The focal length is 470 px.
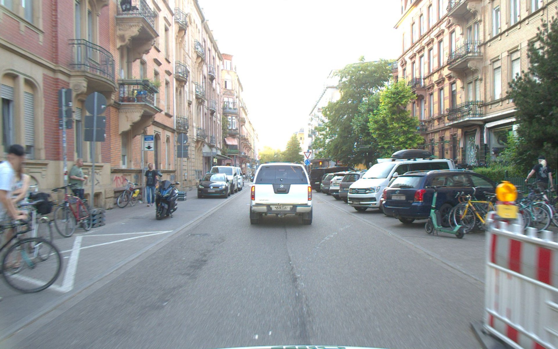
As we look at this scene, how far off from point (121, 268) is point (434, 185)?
7448mm

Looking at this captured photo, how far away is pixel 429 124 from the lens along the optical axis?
3985 centimetres

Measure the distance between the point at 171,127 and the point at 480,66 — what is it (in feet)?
65.4

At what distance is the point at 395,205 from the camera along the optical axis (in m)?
13.4

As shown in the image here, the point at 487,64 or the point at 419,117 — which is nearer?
the point at 487,64

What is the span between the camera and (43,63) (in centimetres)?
1356

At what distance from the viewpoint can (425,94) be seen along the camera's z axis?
40.6m

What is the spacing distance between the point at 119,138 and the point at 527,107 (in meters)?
16.0

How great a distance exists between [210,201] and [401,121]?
59.4 ft

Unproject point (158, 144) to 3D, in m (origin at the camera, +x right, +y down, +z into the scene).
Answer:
(-7.50, -1.51, 28.08)

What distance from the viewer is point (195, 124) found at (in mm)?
39607

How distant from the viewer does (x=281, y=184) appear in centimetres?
1288

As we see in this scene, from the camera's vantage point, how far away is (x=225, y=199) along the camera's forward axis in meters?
25.7

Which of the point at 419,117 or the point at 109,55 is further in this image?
the point at 419,117

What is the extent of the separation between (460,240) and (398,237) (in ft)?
4.98

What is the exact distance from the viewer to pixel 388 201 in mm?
13713

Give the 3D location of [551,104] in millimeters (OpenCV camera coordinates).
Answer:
(9105, -2178, 15959)

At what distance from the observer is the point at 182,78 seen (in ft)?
108

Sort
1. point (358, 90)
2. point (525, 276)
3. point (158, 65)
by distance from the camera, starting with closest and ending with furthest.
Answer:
point (525, 276) → point (158, 65) → point (358, 90)

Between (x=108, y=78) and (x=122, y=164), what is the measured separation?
369 cm

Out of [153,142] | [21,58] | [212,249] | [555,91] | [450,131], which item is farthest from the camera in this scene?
[450,131]

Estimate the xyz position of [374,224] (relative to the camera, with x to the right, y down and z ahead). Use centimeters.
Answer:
(276, 154, 1424)

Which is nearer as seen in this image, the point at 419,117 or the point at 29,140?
the point at 29,140
